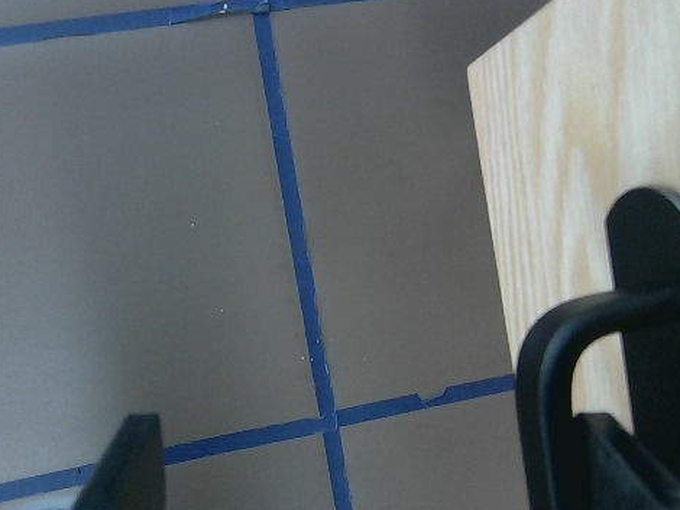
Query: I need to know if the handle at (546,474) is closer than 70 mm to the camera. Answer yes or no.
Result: No
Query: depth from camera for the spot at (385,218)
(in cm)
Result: 38.2 cm
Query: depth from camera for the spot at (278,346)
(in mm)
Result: 371 mm
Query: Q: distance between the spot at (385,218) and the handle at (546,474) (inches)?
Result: 9.9 in
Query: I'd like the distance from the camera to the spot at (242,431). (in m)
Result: 0.368 m
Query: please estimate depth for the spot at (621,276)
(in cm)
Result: 18.7 cm
